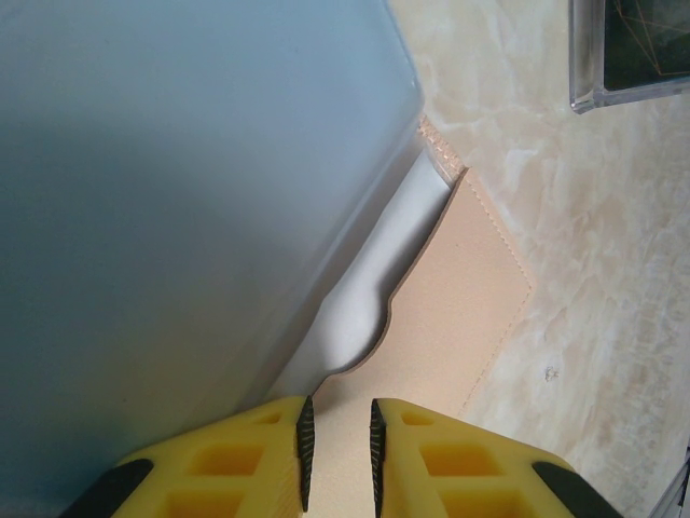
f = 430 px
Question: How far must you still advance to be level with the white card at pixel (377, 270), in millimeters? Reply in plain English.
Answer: The approach depth from the fingertips to the white card at pixel (377, 270) is about 26 mm.

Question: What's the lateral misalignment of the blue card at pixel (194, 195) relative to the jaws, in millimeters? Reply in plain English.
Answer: Compared with the fingertips, the blue card at pixel (194, 195) sits off to the side by 26 mm left.

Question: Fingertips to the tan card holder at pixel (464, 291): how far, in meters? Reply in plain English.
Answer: The distance separating the tan card holder at pixel (464, 291) from the fingertips is 0.060 m.

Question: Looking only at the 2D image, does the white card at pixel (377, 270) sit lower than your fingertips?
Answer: No.

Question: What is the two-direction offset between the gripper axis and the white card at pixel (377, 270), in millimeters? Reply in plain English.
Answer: Aligning the claw with the white card at pixel (377, 270) in the gripper's own frame takes 9 mm right and 24 mm up.

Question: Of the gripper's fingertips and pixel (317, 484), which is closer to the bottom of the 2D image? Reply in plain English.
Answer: Pixel (317, 484) is nearer the bottom of the 2D image than the gripper's fingertips.

